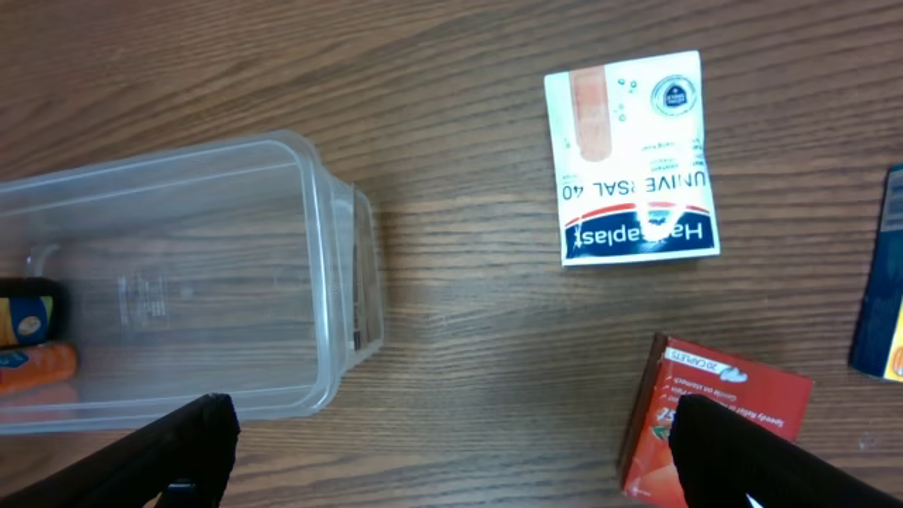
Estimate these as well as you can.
Q1. What's the left-right separation from the fingertips to the red box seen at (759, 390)? Answer in centimetres. A rough figure will do. Count right as positive.
A1. +15

Q2. In this picture, how far from the camera is the red box? Answer in centimetres. A rough figure will do.
A2. 23

